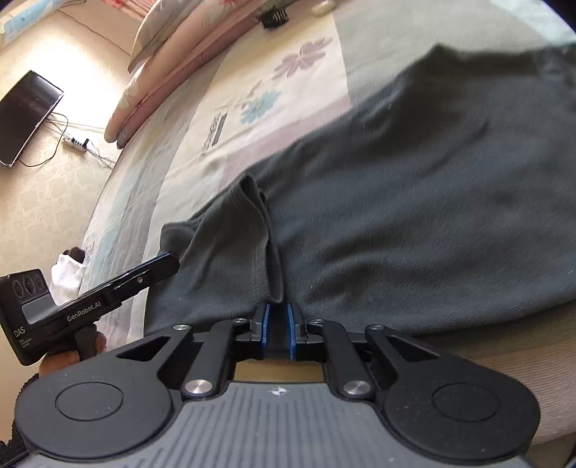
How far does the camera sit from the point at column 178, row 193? Roughly 37.6 cm from the viewpoint.
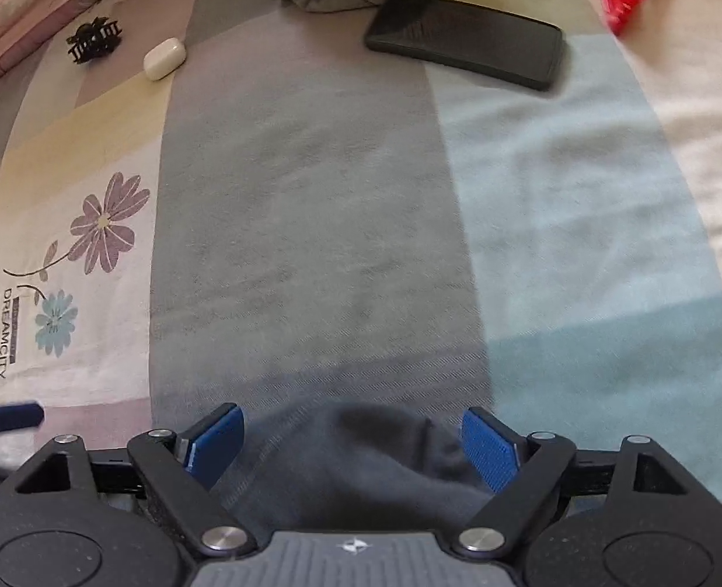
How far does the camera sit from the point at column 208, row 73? Roughly 35.4 cm from the viewpoint.
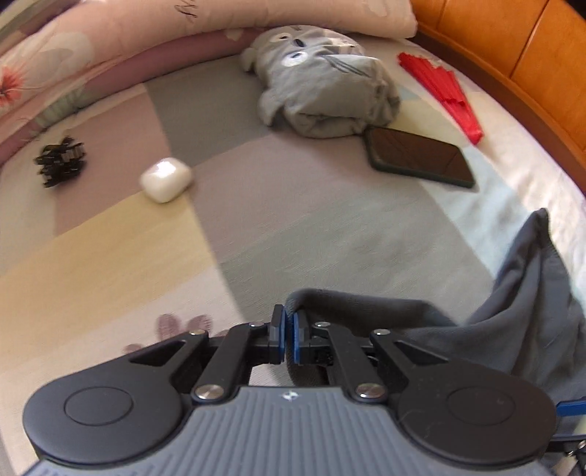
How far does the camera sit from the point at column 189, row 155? Roughly 28.0 cm from the viewpoint.
